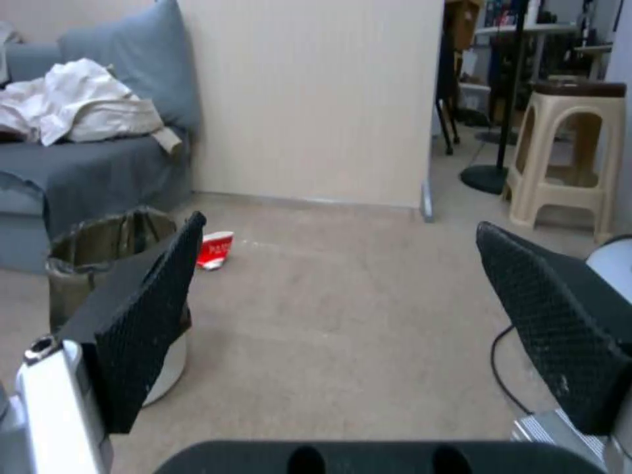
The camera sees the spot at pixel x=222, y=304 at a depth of 961 mm.
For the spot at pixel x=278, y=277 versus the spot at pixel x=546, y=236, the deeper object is the spot at pixel x=546, y=236.
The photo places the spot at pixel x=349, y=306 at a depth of 954 mm.
